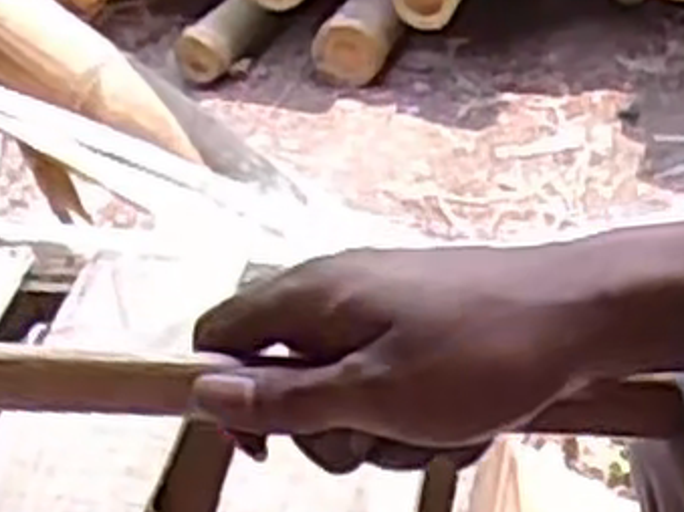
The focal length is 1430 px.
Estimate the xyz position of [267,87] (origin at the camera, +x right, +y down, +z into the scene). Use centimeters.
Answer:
(-8.4, -19.0, 161.8)

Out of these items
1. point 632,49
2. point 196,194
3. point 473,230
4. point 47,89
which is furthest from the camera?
point 632,49

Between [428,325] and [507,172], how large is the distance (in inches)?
42.79

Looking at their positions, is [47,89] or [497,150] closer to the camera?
[47,89]

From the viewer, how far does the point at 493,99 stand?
1.574 meters

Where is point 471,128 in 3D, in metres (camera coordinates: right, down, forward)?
(0.141, -0.139, 1.552)

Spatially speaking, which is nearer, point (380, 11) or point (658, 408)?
point (658, 408)

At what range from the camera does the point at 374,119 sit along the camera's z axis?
61.60 inches

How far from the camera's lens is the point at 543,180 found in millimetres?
1463

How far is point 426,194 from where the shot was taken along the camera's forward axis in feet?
4.768

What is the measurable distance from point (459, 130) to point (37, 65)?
0.575m

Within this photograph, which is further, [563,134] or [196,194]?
[563,134]

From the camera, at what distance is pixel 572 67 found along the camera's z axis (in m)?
1.599

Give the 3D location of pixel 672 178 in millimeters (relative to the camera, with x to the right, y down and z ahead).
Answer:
(337, -79, 1446)

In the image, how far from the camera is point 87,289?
0.787m

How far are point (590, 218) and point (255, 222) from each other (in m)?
0.496

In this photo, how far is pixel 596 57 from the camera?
5.251 ft

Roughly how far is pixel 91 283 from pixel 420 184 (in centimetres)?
71.9

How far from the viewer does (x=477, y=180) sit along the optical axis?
1471mm

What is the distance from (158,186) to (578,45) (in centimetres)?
76.1

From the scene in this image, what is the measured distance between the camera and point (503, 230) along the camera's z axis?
1.417m

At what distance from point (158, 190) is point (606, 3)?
821mm

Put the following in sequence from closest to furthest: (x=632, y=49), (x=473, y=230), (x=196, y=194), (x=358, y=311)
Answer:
1. (x=358, y=311)
2. (x=196, y=194)
3. (x=473, y=230)
4. (x=632, y=49)
